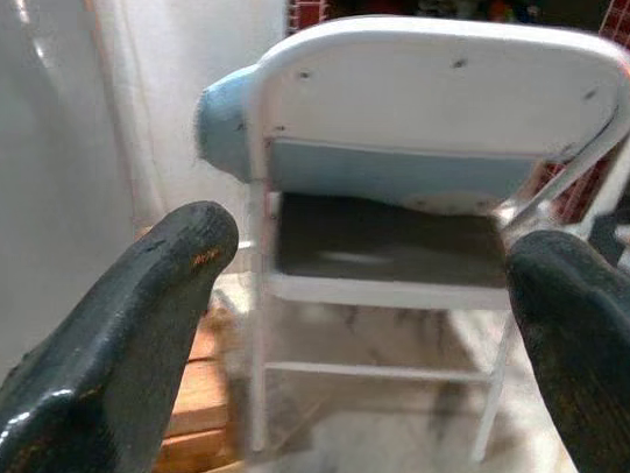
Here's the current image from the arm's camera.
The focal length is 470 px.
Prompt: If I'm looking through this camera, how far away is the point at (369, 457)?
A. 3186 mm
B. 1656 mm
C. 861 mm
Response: C

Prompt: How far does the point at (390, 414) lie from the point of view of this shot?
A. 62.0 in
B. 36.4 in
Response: B

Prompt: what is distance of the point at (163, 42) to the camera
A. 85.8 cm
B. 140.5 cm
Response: A

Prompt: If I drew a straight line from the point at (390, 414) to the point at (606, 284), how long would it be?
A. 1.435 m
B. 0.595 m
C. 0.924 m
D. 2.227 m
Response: C

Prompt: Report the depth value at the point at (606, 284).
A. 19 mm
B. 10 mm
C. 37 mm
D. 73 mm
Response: D

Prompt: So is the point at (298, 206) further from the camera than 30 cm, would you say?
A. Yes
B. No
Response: A

